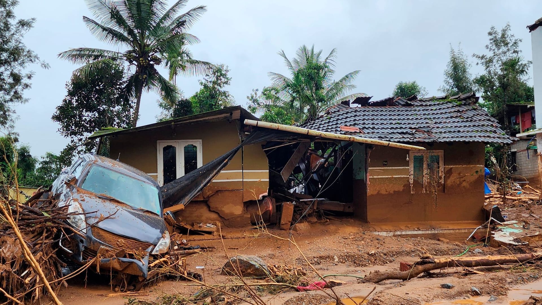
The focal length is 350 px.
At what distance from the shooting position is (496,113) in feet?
77.8

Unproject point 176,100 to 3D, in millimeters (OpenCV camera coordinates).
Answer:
(-4875, -2695, 18188)

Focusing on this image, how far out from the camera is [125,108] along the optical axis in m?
16.9

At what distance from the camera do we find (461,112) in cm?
1241

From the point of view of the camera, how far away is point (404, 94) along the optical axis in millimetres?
24078

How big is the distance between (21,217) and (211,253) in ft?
14.1

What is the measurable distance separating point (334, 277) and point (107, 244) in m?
3.96

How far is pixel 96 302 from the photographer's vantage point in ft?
14.1

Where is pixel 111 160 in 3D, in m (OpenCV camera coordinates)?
(-3.20, 0.16, 7.09)

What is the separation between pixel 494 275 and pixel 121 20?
16.5 m

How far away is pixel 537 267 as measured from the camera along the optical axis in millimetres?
6387

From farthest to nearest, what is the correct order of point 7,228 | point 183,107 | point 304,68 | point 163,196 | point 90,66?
point 304,68 > point 183,107 > point 90,66 > point 163,196 > point 7,228

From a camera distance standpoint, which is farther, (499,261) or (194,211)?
(194,211)

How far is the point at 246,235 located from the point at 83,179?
4468mm

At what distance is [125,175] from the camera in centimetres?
652

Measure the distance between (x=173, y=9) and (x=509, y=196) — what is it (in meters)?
18.1

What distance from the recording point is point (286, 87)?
22.0m

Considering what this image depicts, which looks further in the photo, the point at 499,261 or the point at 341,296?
the point at 499,261

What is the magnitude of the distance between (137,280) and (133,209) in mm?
1304

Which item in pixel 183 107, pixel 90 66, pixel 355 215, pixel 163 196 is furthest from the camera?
pixel 183 107

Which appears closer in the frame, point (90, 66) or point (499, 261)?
point (499, 261)

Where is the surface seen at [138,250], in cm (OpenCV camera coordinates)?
(-183, 135, 489)

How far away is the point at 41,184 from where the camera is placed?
17.7 m
